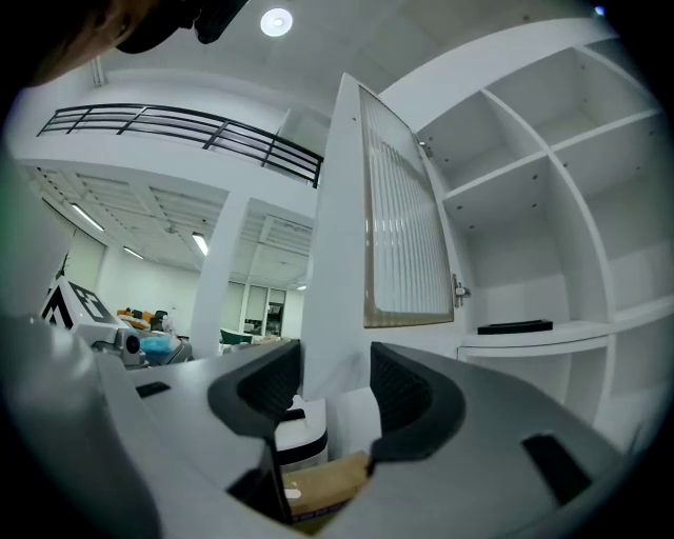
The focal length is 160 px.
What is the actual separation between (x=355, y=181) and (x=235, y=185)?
1734mm

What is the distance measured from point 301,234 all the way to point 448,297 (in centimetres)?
235.0

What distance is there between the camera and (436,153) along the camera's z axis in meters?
0.471

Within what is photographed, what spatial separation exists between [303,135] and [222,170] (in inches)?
101.63

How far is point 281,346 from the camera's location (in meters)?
0.081

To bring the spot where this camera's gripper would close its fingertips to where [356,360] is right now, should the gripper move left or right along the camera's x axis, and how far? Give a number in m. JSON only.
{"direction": "right", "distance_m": 0.021}

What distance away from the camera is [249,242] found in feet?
8.447

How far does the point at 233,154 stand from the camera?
5.170 ft

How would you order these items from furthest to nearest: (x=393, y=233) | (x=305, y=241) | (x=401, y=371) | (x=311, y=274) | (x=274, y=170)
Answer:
(x=305, y=241), (x=274, y=170), (x=393, y=233), (x=311, y=274), (x=401, y=371)

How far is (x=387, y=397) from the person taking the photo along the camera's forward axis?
7.2 cm

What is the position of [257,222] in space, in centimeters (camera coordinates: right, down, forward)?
(-110.6, -59.6, 202.6)

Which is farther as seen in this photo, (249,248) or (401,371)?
(249,248)

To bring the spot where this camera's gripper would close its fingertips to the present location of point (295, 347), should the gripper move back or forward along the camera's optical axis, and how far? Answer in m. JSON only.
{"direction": "back", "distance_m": 0.020}

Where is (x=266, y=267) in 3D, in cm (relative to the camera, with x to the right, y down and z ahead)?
(-179.8, 5.5, 385.5)

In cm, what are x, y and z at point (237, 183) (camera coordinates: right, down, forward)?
(-100.6, -82.5, 134.3)

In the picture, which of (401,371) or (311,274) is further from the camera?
(311,274)

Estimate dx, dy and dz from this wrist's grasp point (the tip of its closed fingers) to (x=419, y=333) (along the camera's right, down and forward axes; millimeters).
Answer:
(90, 16, 38)

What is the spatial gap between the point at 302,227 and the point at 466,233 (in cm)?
204.9

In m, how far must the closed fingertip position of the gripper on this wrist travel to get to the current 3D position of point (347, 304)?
0.029

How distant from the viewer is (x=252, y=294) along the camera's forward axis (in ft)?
17.807

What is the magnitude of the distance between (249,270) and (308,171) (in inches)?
123.65

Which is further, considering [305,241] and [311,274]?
[305,241]

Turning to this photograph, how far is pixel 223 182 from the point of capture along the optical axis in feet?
4.165

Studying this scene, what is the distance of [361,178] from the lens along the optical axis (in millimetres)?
141

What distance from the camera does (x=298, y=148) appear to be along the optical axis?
2078mm

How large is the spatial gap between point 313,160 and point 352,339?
2.770 m

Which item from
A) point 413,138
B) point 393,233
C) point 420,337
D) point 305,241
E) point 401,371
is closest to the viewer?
point 401,371
